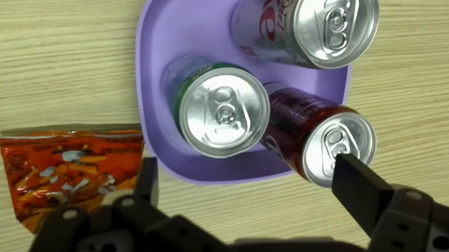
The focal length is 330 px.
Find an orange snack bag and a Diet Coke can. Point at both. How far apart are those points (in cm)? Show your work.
Orange snack bag: pixel (67, 166), depth ≈ 25.9 cm
Diet Coke can: pixel (305, 21), depth ≈ 18.3 cm
Difference across the image ≈ 18.4 cm
Depth difference = 25.9 - 18.3 = 7.6 cm
Total distance = sqrt(difference across the image^2 + depth difference^2) = sqrt(18.4^2 + 7.6^2) = 19.9 cm
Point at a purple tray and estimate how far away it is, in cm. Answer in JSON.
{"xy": [186, 11], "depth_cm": 26.6}
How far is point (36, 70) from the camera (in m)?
0.26
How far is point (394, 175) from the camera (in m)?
0.37
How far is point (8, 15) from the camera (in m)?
0.25
